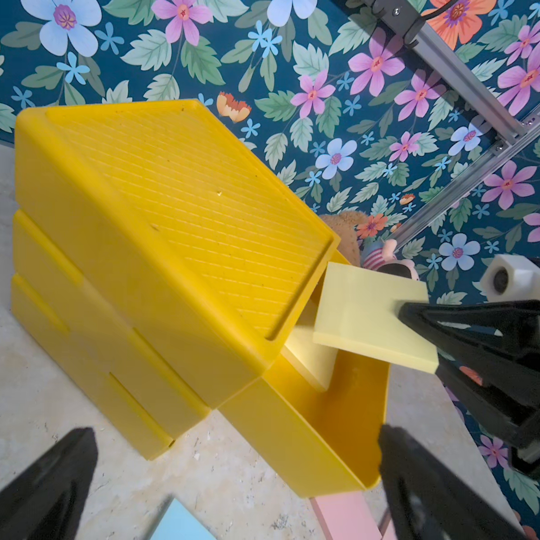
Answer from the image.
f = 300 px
After a quarter turn counterclockwise, is the light blue sticky note at x=182, y=524 above or below the pink sticky note at x=342, y=510? -> below
If this photo were rotated 360 degrees, which side would the yellow drawer at x=101, y=332 be on, right or left? -> left
If the pink sticky note at x=342, y=510 is tapped gently on its right side as the camera sees it, so it shifts a bit, are the light blue sticky note at x=182, y=524 and the pink sticky note at x=342, y=510 further apart or closer together afterwards? -> closer together
